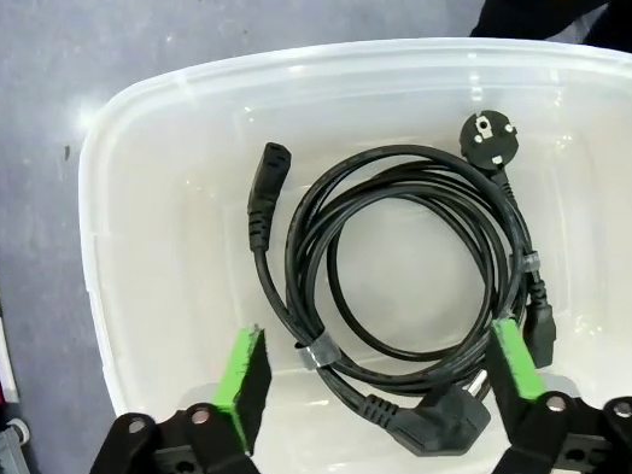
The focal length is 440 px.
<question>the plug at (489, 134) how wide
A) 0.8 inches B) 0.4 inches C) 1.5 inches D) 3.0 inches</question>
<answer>C)</answer>
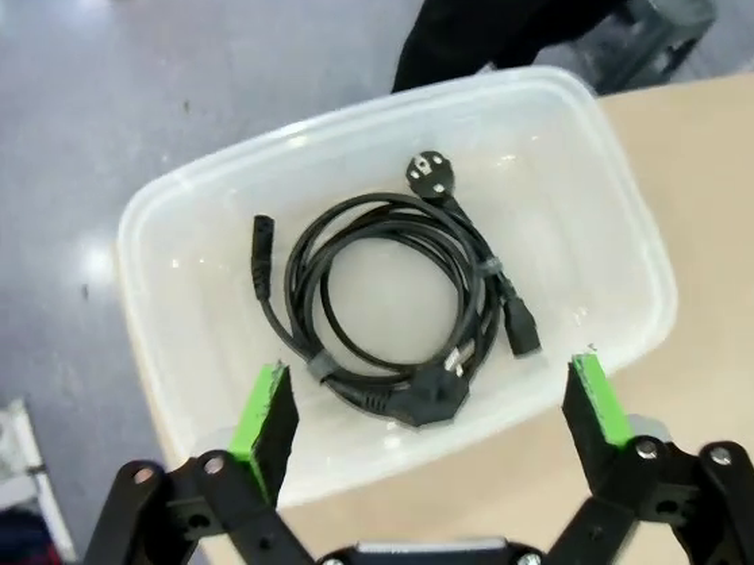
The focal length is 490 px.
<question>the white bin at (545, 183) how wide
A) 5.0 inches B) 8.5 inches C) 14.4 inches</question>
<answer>B)</answer>
